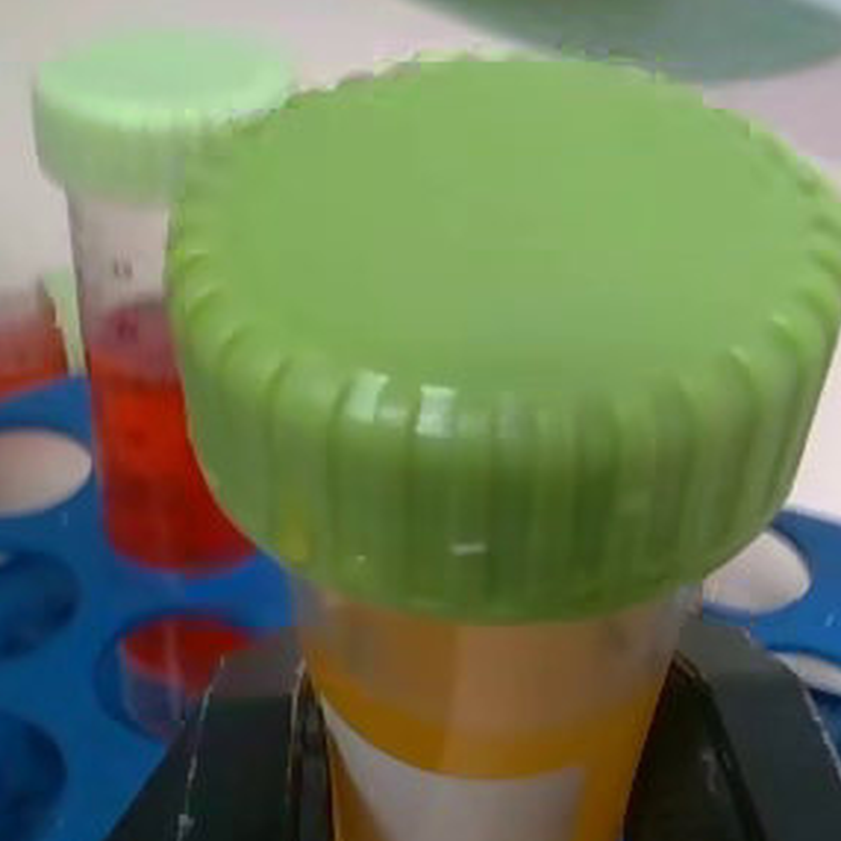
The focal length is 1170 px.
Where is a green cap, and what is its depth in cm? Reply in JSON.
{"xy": [507, 313], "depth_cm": 5.6}
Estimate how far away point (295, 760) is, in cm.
7.4
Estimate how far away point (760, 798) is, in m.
0.068
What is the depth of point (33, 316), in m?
0.293
